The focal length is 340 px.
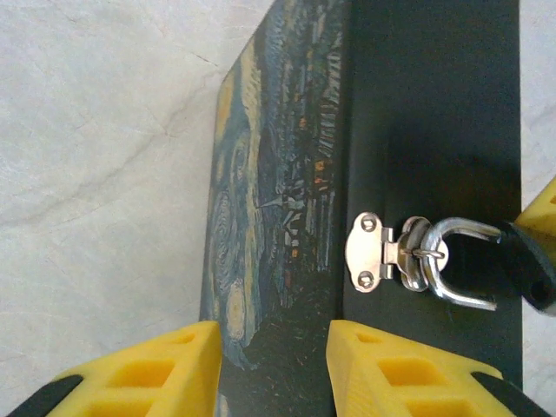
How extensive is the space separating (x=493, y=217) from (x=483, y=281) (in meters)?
0.02

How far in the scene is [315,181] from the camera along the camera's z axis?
0.12m

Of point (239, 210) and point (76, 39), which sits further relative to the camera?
point (76, 39)

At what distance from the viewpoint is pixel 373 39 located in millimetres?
113

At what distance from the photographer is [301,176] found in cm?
12.3

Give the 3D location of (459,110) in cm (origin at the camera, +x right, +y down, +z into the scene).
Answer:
(6.8, -3.6, 12.4)

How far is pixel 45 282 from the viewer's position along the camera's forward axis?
22.0 centimetres

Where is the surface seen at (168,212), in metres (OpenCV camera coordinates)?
(-0.077, 0.002, 0.252)

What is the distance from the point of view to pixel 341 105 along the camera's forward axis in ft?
0.35

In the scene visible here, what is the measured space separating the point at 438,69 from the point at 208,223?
0.583ft

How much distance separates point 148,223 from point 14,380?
4.94 inches

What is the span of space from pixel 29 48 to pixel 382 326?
10.73 inches

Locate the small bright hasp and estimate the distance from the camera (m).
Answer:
(368, 252), 0.103 m

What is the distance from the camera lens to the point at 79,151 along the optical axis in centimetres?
23.3

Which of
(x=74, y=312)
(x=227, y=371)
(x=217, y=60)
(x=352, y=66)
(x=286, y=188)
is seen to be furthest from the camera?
(x=217, y=60)

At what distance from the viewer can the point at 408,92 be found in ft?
0.38

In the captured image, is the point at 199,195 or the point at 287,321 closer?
the point at 287,321

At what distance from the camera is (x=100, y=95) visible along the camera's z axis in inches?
9.45
